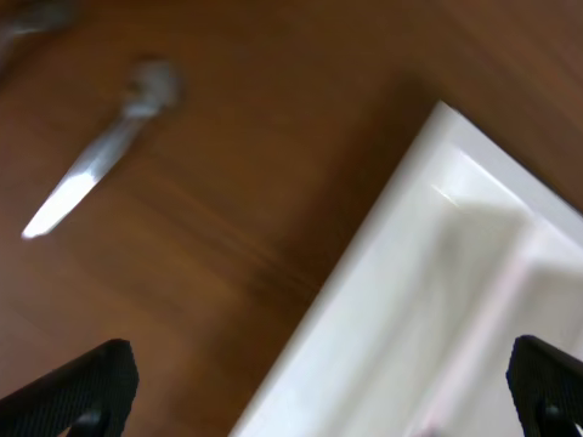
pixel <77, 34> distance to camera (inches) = 10.6
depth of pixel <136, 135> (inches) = 10.7
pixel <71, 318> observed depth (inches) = 10.1
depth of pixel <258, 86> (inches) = 11.2
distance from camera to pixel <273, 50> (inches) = 11.4
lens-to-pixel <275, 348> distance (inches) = 10.7
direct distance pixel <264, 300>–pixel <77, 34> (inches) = 8.5
